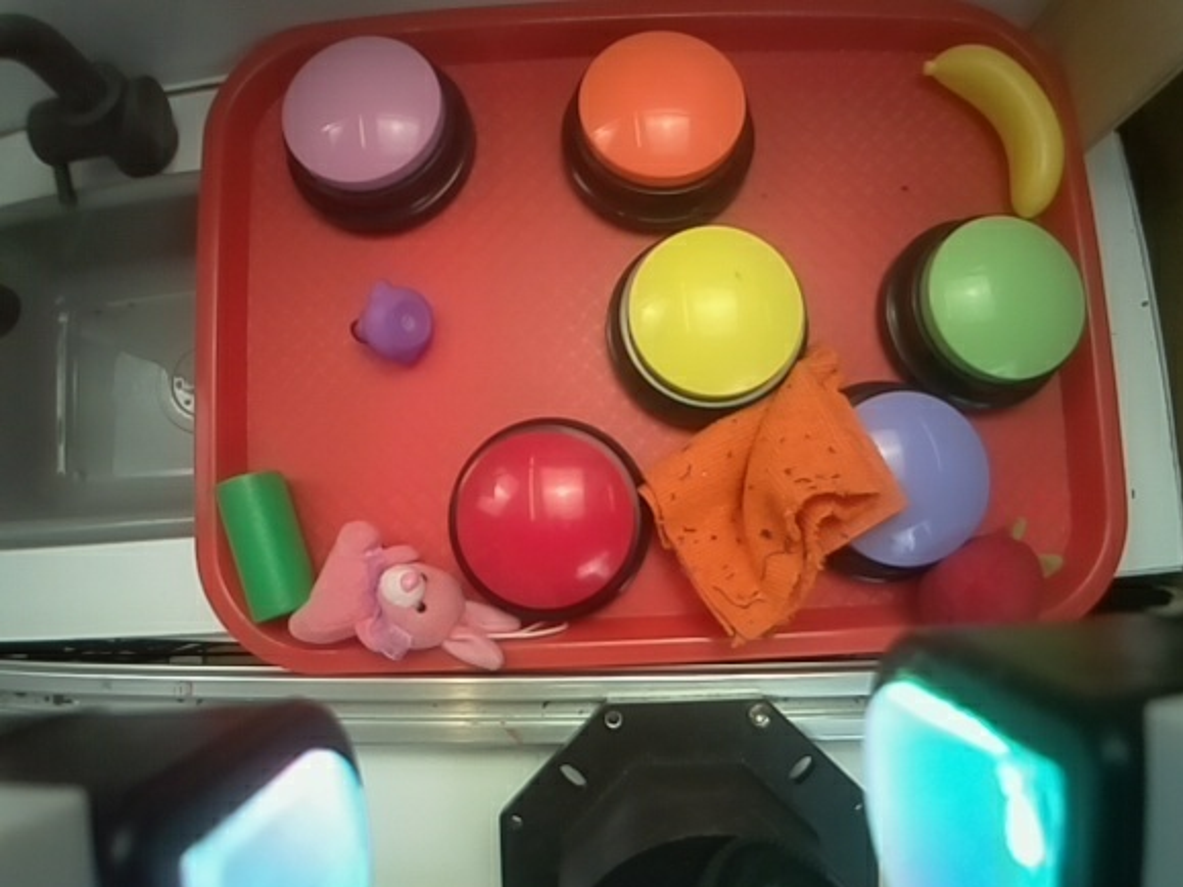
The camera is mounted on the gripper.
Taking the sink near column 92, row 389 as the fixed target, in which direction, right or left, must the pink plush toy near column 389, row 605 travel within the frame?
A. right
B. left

B. left

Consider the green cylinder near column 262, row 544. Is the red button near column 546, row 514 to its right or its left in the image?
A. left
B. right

B. right

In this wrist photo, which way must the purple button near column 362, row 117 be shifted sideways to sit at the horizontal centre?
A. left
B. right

B. right

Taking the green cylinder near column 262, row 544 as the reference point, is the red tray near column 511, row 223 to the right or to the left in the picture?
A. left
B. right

B. right

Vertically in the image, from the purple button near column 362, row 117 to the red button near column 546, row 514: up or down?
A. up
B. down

B. down

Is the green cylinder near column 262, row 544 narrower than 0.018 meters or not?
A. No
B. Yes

A. No

